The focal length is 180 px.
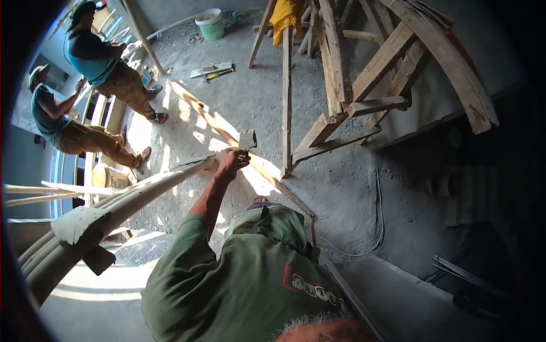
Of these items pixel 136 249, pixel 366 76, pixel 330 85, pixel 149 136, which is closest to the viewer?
pixel 366 76

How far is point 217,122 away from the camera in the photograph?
1.417 m

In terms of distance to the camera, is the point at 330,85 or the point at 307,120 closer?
the point at 330,85

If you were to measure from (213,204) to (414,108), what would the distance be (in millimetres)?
1140

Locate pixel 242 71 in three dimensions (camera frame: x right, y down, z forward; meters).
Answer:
(-0.298, -1.039, 1.474)

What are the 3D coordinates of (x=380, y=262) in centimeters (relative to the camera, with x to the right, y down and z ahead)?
(88.4, 69.7, 113.4)

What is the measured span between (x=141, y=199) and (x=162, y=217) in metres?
1.045

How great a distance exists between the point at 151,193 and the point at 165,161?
3.428ft

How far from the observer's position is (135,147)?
1.368m

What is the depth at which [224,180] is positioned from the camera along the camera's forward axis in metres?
0.498

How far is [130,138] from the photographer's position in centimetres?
140.5

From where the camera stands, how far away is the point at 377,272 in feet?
3.233

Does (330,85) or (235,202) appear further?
(235,202)

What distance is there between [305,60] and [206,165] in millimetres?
1418

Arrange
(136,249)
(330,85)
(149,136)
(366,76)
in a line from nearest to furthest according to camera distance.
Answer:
(366,76) → (330,85) → (136,249) → (149,136)

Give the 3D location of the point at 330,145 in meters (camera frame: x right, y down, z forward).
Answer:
(0.305, -0.175, 0.889)

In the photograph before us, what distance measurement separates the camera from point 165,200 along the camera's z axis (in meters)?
1.335

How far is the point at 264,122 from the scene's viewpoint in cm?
143.2

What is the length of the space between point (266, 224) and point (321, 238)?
1011 mm

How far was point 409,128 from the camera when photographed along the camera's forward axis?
830 millimetres

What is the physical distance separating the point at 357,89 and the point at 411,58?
0.851 ft

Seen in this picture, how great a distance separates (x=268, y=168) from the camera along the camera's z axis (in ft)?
4.552
